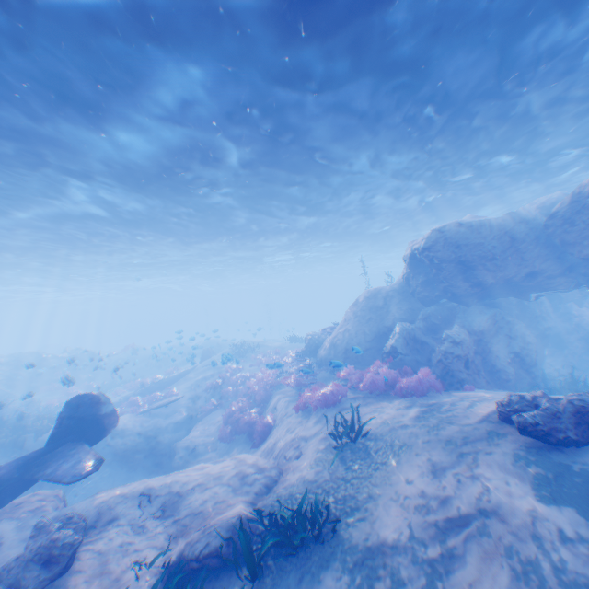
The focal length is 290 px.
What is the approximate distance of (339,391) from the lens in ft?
38.9

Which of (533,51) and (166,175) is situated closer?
(533,51)

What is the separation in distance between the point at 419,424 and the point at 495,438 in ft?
5.97

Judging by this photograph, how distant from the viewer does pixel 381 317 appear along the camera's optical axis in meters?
16.2

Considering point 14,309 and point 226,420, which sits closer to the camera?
point 226,420

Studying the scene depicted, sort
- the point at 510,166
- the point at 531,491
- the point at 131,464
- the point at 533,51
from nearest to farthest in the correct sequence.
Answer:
the point at 531,491 < the point at 533,51 < the point at 131,464 < the point at 510,166

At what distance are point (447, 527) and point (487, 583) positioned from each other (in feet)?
2.85

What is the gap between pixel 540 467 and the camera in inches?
227

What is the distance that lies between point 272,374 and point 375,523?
41.4 feet

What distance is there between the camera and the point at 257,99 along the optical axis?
992 centimetres

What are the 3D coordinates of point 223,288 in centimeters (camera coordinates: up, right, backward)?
(151, -1803, -7444)

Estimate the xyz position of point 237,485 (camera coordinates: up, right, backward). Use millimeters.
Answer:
(-5562, -1649, -8578)

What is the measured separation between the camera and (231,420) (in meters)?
15.8

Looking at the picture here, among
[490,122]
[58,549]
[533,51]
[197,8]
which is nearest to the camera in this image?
[58,549]

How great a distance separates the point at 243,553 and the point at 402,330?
10.7 meters

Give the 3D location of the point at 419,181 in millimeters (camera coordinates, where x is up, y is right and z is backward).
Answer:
(7160, 7920, -18703)

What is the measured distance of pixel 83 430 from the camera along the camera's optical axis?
9781 mm

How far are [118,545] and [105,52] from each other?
40.3 feet

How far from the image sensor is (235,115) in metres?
10.6

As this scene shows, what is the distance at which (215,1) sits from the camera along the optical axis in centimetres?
669

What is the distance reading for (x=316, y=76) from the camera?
30.2 ft

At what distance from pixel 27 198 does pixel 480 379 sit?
2316 cm

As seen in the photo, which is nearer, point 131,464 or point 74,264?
point 131,464
